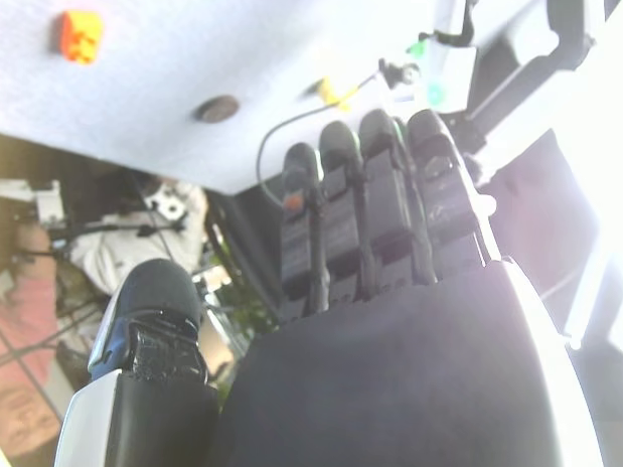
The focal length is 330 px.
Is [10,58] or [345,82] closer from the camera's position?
[10,58]

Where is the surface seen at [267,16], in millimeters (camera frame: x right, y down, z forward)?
(-33, -165, 264)

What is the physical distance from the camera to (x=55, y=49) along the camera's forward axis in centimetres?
20.7

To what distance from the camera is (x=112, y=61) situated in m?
0.238

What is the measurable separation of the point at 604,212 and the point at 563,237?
0.083 m

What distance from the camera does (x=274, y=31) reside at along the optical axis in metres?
0.286

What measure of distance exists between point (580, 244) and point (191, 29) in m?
0.726

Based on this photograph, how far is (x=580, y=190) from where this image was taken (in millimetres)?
592

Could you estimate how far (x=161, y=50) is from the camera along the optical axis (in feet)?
0.818

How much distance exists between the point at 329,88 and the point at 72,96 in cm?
25.6

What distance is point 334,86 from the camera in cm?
40.5

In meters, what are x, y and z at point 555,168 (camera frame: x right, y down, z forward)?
(0.472, -0.127, 0.615)

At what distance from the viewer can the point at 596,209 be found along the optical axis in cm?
57.8

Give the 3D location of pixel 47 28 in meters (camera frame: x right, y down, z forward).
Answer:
(-0.143, -0.111, 0.192)

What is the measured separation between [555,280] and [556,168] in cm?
22.6

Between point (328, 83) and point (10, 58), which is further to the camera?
point (328, 83)

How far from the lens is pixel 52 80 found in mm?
228

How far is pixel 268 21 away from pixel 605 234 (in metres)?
0.677

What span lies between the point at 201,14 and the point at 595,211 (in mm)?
701

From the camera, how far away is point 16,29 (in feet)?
0.604
